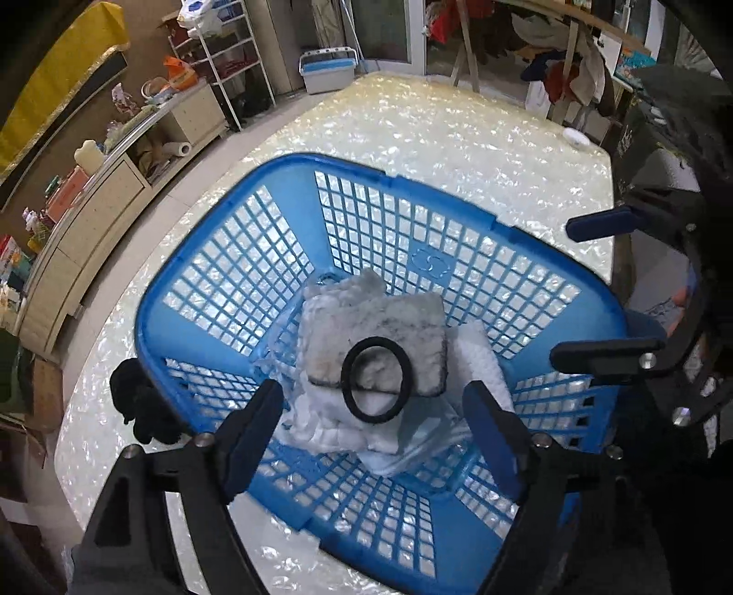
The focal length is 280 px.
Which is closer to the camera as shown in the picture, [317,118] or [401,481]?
[401,481]

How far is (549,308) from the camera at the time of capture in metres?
0.152

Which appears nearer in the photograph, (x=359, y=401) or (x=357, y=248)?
(x=359, y=401)

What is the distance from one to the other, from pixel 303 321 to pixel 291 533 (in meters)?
0.201

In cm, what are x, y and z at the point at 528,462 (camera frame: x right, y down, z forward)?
(4.5, 4.5, 6.2)

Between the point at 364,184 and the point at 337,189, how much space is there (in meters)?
0.029

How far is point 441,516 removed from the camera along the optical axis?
14.6cm

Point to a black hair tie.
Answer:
[376, 380]

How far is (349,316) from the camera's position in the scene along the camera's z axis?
202mm

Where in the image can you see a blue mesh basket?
(220,256)

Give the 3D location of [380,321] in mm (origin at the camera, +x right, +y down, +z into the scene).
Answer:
(6, 10, 193)

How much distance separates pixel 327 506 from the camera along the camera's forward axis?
4.31 inches

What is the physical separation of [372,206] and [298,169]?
6.1 centimetres

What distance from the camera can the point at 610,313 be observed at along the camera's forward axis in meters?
0.109

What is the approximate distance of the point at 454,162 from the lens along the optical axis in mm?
347

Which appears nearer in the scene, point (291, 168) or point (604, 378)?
point (604, 378)

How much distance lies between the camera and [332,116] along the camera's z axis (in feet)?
1.424

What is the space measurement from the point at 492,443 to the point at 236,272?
0.201m

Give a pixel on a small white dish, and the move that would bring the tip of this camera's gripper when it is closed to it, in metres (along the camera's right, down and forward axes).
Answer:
(578, 137), offset (0.393, -0.356, 0.216)

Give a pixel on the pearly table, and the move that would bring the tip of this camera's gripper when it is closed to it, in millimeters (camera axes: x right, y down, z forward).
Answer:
(449, 128), offset (132, -333, 256)

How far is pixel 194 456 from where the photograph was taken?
6.1cm
